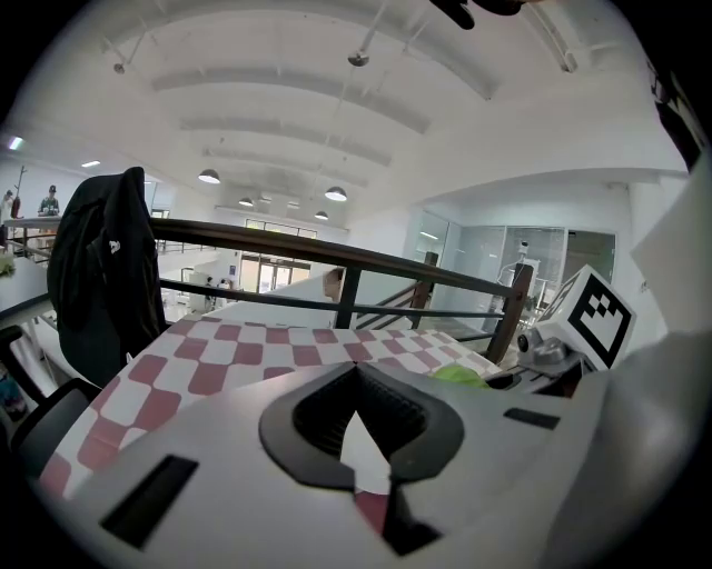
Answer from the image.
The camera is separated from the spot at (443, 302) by 14 ft.
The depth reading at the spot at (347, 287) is 2 ft.
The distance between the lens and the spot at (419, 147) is 9 ft.
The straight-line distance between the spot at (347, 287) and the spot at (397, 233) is 11 ft.
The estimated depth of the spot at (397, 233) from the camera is 12 ft.
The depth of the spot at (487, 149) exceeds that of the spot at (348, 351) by 3 ft.
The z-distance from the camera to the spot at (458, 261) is 13 ft.
